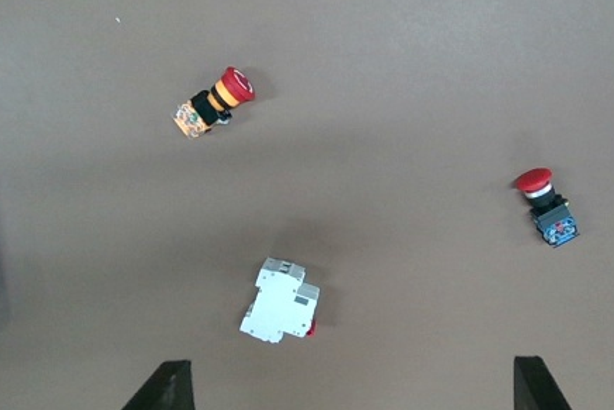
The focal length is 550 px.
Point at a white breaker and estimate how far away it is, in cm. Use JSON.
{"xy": [283, 307], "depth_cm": 56.2}
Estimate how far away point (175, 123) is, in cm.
56.0
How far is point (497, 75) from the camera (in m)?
0.559
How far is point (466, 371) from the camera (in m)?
0.618
